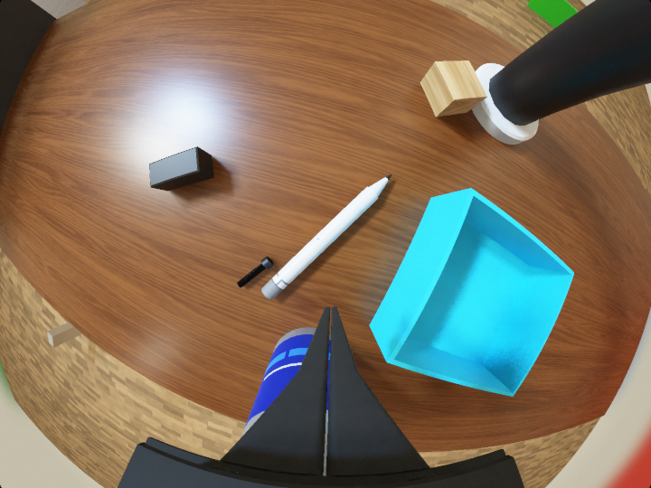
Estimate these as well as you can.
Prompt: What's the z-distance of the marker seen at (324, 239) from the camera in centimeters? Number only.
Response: 19.0

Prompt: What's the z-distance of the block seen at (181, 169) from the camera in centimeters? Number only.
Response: 16.7

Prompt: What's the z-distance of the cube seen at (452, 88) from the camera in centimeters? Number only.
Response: 15.7

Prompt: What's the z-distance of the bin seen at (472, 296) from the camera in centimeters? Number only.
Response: 20.6

